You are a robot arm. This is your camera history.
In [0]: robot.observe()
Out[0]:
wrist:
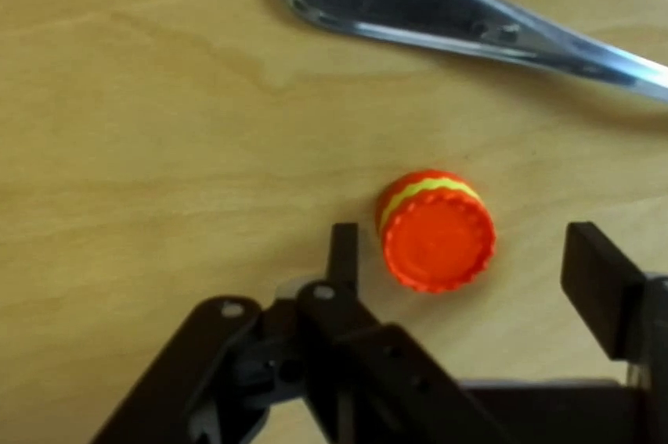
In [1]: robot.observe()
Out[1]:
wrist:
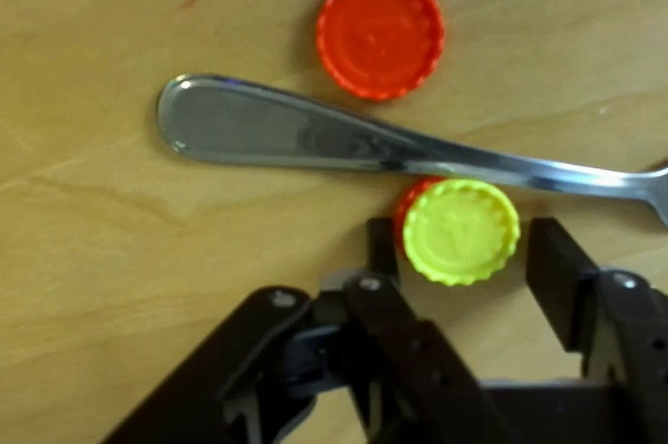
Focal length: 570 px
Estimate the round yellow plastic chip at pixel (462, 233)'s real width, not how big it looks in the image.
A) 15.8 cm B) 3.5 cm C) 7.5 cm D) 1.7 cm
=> B) 3.5 cm
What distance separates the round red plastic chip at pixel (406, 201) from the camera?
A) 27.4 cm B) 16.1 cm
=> B) 16.1 cm
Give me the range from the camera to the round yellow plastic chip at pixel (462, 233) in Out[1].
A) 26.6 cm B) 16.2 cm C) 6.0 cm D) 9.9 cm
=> B) 16.2 cm
